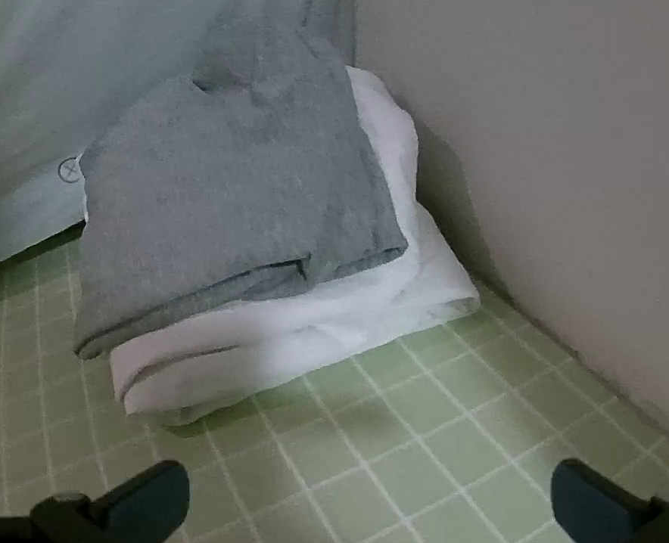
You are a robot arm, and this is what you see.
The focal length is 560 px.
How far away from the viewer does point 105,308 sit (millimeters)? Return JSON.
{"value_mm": 358}
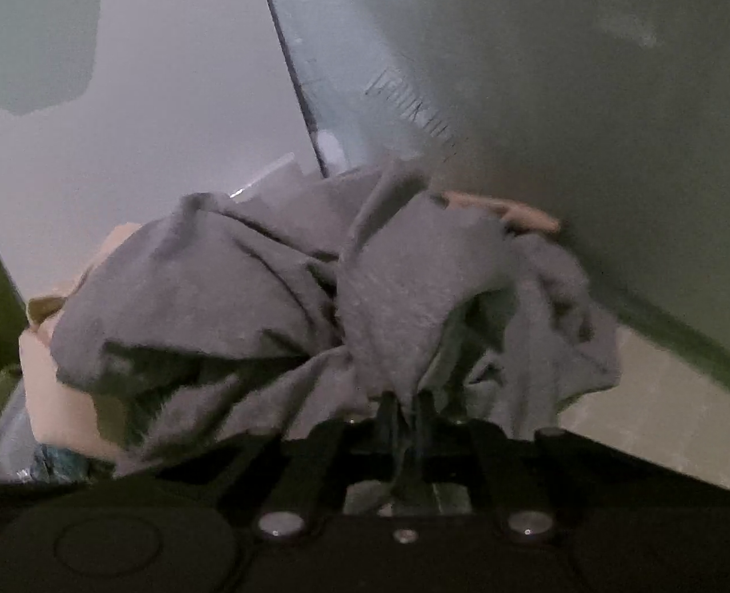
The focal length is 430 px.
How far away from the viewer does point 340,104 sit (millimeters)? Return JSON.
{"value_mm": 419}
